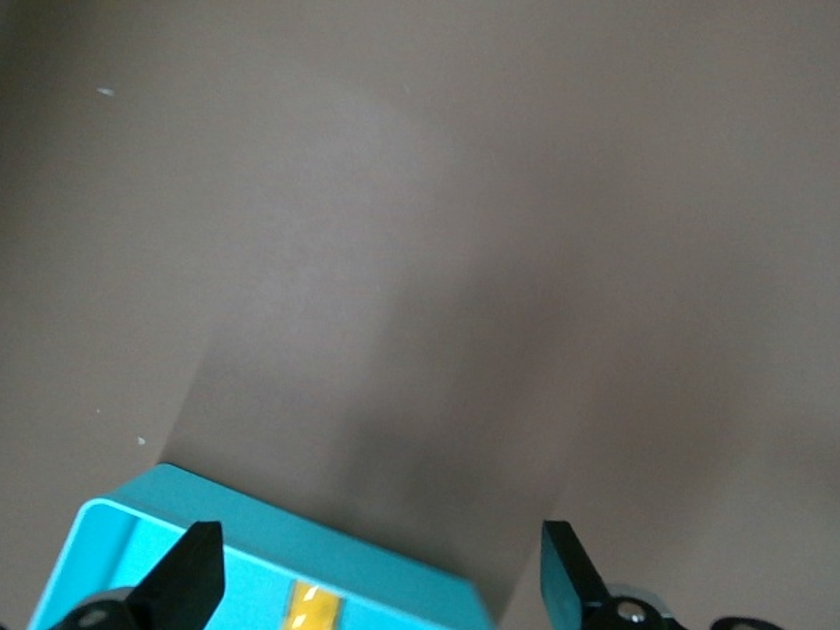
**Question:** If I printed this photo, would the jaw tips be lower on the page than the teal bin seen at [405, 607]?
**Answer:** No.

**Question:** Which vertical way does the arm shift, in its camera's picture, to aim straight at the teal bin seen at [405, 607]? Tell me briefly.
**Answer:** Direction: down.

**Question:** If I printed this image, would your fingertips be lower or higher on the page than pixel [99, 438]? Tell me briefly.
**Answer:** The fingertips are lower in the image.

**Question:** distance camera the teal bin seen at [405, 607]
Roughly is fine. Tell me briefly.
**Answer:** Close to 0.38 m.

